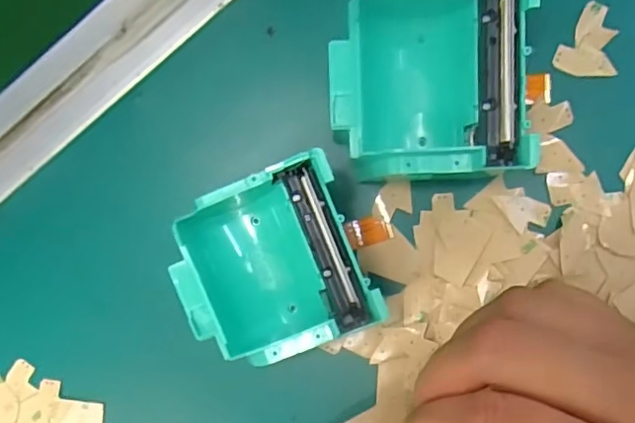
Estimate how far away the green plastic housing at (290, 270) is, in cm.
24.9
